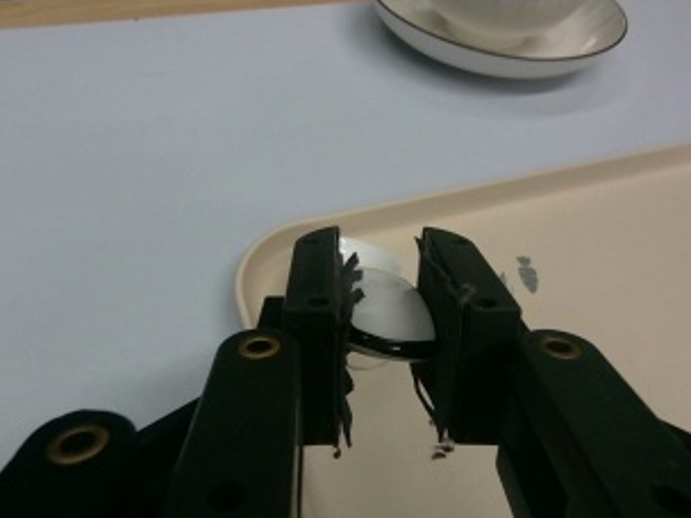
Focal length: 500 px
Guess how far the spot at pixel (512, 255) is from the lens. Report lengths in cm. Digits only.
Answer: 22.6
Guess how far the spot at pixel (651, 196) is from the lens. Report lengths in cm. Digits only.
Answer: 26.5
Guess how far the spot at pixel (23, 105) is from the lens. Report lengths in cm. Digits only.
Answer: 26.8
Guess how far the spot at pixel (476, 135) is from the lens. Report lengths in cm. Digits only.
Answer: 29.1
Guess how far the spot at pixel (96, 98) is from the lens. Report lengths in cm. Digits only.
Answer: 27.7
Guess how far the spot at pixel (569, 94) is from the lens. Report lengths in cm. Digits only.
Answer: 33.2
